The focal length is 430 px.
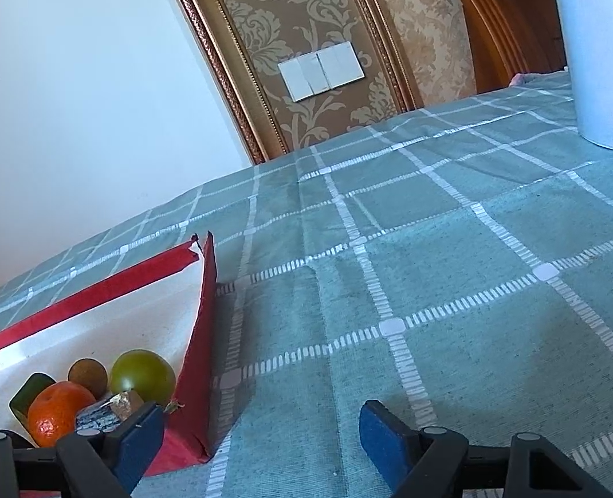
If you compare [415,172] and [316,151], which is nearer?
[415,172]

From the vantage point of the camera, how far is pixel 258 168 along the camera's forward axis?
0.629m

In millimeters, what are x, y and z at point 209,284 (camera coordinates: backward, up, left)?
(-260, -21, 60)

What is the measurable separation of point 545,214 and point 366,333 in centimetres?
15.1

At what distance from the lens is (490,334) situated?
0.179 metres

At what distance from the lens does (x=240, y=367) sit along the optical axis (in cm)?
22.0

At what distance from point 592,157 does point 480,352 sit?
0.826 feet

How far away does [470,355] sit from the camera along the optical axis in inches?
6.84

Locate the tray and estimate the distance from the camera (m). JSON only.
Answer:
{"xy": [204, 349], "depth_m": 0.210}

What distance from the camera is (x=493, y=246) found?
0.242 meters

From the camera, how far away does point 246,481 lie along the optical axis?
150 mm

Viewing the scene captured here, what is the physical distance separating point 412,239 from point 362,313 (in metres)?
0.079

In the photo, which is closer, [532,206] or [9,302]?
[532,206]

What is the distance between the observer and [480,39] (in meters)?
0.900

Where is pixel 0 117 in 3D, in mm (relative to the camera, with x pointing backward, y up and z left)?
(-733, 316, 648)

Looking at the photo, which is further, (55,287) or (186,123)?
(186,123)

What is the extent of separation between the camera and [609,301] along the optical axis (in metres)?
0.166

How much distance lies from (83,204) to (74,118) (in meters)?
0.195
